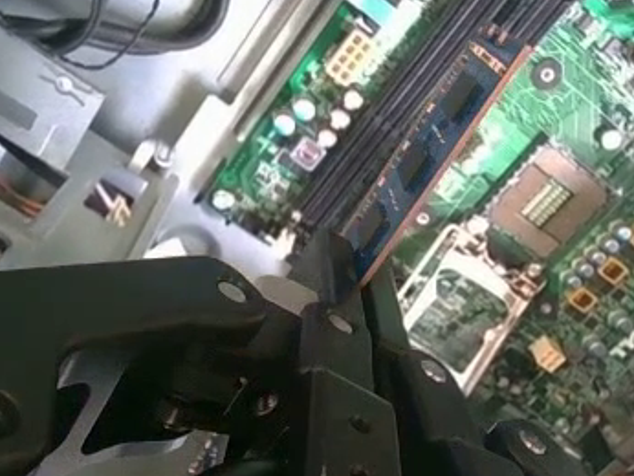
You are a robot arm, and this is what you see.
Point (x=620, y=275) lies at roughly 0.315 m from the camera.
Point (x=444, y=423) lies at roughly 0.106 m from the camera.
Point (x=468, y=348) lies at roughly 0.332 m from the camera.
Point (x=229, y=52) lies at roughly 0.296 m from the camera.
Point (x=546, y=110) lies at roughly 0.293 m from the camera.
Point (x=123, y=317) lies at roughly 0.091 m from the camera.
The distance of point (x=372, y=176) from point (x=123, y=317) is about 0.214 m.
